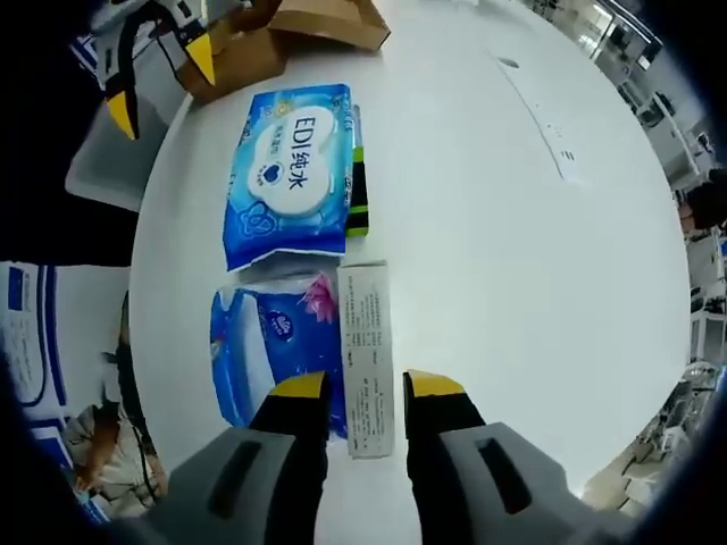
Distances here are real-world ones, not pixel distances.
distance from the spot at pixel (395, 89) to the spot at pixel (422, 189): 0.148 m.
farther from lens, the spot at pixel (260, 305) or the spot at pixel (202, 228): The spot at pixel (202, 228).
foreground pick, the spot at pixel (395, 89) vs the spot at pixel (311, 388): The spot at pixel (311, 388).
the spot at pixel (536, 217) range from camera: 0.189 m.
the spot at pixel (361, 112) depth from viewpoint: 0.221 m.
